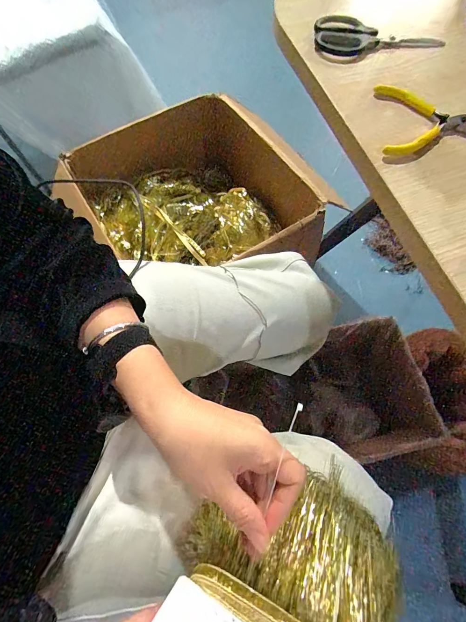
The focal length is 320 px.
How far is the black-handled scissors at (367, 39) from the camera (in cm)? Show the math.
Edges: (314, 41), (444, 42)
Physical size parallel to the image plane ≈ 15.8 cm
Apparent size = √((444 − 314)² + (42 − 41)²) = 130 px
Depth = focal length × physical size / apparent size = 320 × 15.8 / 130 = 38.9 cm
